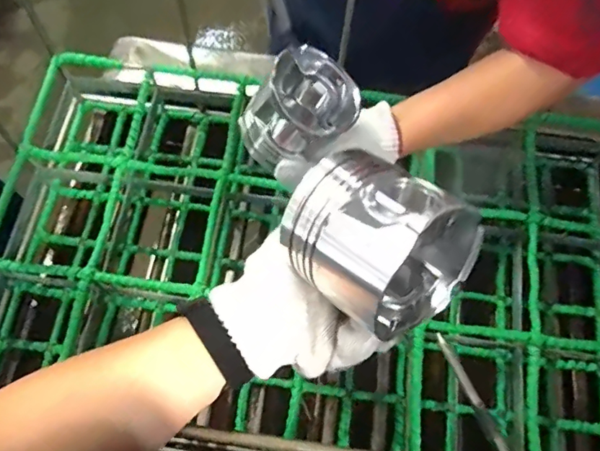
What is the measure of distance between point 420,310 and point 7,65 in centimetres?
182.8

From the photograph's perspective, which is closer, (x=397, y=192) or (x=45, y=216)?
(x=397, y=192)

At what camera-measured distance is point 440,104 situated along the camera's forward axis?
54.1 cm

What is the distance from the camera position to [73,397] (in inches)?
11.82

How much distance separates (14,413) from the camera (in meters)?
0.289

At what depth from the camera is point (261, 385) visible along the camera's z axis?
24.31 inches

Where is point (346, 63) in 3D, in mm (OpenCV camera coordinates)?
(58, -203, 668)

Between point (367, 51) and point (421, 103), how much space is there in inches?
5.62

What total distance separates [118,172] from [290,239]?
0.396 m

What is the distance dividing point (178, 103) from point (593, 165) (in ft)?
2.082

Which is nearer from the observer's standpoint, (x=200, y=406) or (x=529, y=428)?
(x=200, y=406)

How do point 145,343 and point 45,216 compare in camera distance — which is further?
point 45,216

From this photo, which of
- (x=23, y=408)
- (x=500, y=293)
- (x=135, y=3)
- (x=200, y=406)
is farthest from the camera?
(x=135, y=3)

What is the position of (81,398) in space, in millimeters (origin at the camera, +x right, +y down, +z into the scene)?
(-139, 111, 301)

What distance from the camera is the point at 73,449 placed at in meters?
0.288

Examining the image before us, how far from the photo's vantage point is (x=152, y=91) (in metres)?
0.746

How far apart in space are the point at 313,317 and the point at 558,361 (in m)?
0.459

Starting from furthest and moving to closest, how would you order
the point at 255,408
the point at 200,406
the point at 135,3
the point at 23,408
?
the point at 135,3 → the point at 255,408 → the point at 200,406 → the point at 23,408

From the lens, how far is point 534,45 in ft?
1.712

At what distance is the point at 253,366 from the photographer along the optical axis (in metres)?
0.335

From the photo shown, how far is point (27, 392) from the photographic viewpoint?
29.9 centimetres

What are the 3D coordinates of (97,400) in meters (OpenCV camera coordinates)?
(-0.130, 0.113, 0.303)

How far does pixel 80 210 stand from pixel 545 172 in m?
0.699
